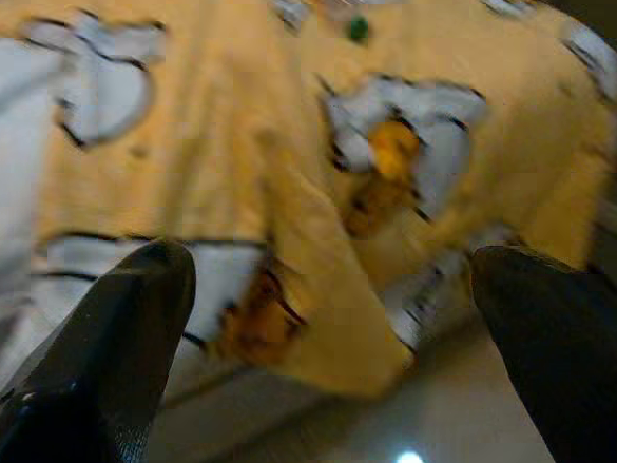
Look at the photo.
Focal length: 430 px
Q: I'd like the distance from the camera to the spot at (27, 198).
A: Depth: 33.2 centimetres.
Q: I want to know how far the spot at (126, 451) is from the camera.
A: Its depth is about 6.7 centimetres.
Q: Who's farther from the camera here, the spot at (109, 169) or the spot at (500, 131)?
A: Farther: the spot at (500, 131)
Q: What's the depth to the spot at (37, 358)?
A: Estimated at 6.1 centimetres.
